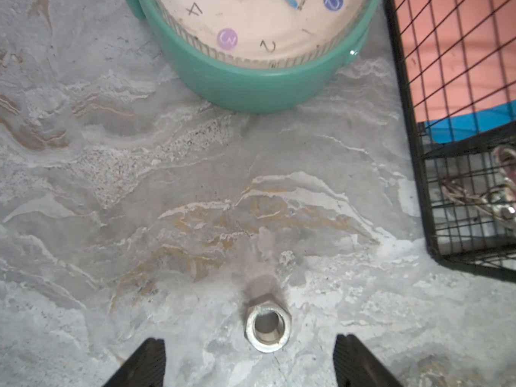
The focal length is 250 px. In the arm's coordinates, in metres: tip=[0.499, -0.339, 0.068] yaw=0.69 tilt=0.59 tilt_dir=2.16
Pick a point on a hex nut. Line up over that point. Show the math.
Hex nut: at (267, 328)
Spot straight below the gripper: (244, 306)
Error right in the image ≈ 0.012 m
Error up in the image ≈ -0.010 m
Image right, in the arm's axes = (cos(yaw), sin(yaw)) = (cos(0.69), sin(0.69)) = (0.771, 0.637)
Image up, in the arm's axes = (-sin(yaw), cos(yaw)) = (-0.637, 0.771)
Move = error right * image right + error up * image up = 0.012 * (0.771, 0.637) + (-0.010) * (-0.637, 0.771) = (0.016, 0.000) m
Goal = tip + move = (0.499, -0.339) + (0.016, 0.000) = (0.515, -0.339) m
Length of the move = sqrt(0.016^2 + 0.000^2) = 0.016 m
Lined up to begin with (within 0.02 m)? 0.016 < 0.02, so yes
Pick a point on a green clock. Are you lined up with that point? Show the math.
Green clock: at (247, 82)
Spot straight below the gripper: (244, 306)
Error right in the image ≈ 0.000 m
Error up in the image ≈ 0.105 m
Image right, in the arm's axes = (cos(yaw), sin(yaw)) = (cos(0.69), sin(0.69)) = (0.771, 0.637)
Image up, in the arm's axes = (-sin(yaw), cos(yaw)) = (-0.637, 0.771)
Move = error right * image right + error up * image up = 0.000 * (0.771, 0.637) + 0.105 * (-0.637, 0.771) = (-0.067, 0.081) m
Goal = tip + move = (0.499, -0.339) + (-0.067, 0.081) = (0.432, -0.258) m
Length of the move = sqrt((-0.067)^2 + 0.081^2) = 0.105 m
Lined up (within 0.02 m)? 0.105 >= 0.02, so no
